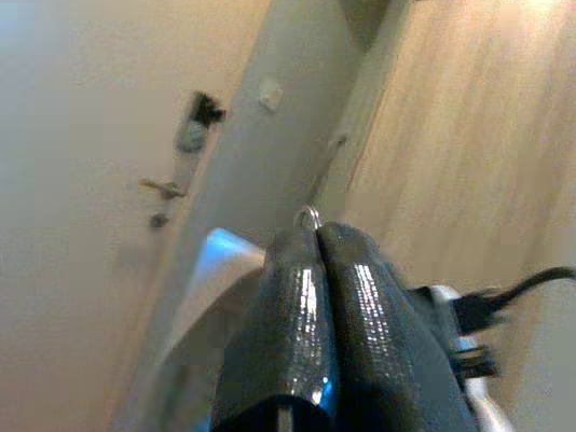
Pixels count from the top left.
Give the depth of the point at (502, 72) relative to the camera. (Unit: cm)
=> about 93.0 centimeters
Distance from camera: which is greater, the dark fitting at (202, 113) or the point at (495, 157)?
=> the dark fitting at (202, 113)
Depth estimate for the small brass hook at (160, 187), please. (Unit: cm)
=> about 100.7 centimeters
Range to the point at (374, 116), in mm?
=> about 1067 millimeters
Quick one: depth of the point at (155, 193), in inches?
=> about 39.9 inches
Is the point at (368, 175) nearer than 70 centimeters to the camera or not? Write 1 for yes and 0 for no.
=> 0
